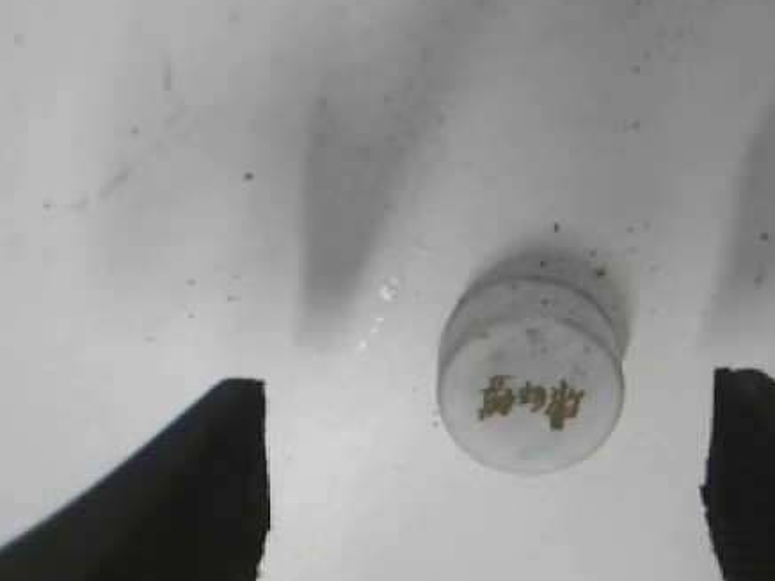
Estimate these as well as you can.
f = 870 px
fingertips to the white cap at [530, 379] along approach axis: 0.010 m.
